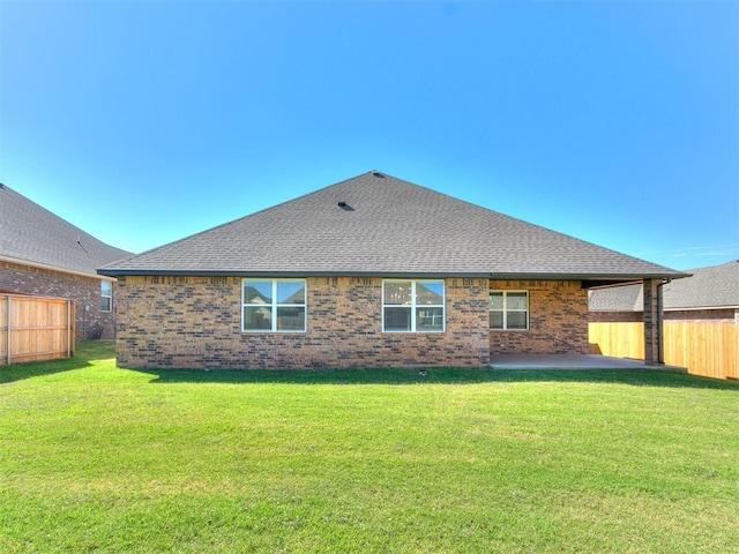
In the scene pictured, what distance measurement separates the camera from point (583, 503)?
3.56m

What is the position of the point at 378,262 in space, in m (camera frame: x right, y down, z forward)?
(0.24, -0.40, 11.14)

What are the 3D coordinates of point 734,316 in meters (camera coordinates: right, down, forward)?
(18.57, 2.02, 20.20)

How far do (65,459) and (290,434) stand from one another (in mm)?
2490

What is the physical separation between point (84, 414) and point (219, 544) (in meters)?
4.67

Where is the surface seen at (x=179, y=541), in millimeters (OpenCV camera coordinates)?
(-1408, 1964, 2947)

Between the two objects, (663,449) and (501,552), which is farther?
(663,449)

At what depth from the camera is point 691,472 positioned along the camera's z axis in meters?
4.28

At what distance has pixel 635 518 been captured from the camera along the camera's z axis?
3338 millimetres

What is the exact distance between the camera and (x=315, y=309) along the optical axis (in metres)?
11.0

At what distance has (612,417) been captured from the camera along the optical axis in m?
6.35

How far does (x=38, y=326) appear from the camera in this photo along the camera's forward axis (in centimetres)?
1246

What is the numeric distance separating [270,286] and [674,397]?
9664 millimetres

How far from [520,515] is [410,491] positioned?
0.97 m

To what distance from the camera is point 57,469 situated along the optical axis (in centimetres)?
418

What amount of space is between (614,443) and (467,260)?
683 centimetres

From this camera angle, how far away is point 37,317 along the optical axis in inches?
491

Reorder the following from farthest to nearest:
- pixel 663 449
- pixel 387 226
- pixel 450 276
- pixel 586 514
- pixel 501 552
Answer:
pixel 387 226
pixel 450 276
pixel 663 449
pixel 586 514
pixel 501 552

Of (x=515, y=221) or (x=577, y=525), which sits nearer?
(x=577, y=525)

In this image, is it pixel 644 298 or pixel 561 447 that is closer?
pixel 561 447

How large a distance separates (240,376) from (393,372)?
3.80 m

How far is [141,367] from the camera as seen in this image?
1087 centimetres

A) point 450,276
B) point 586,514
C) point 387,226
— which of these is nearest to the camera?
point 586,514
